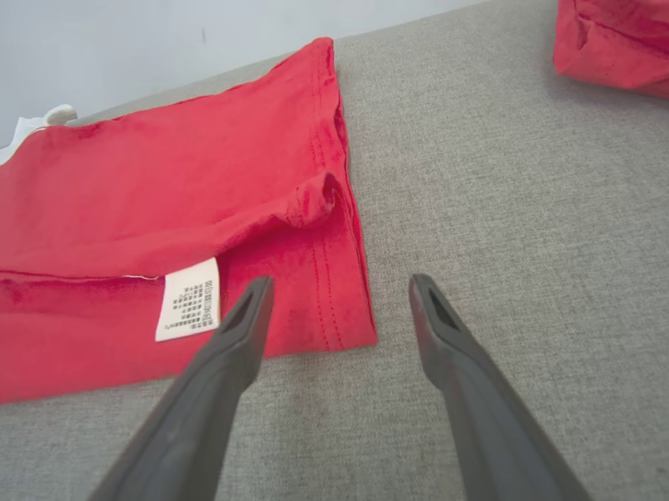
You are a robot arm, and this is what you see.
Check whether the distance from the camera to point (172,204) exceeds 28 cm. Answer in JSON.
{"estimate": false}
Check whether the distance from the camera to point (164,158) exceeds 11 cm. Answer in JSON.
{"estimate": true}
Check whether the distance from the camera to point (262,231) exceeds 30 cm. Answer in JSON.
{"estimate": false}
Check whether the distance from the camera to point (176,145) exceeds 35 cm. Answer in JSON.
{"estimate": false}
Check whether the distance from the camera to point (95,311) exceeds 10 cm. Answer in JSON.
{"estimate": true}
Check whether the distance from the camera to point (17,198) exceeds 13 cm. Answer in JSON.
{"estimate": true}
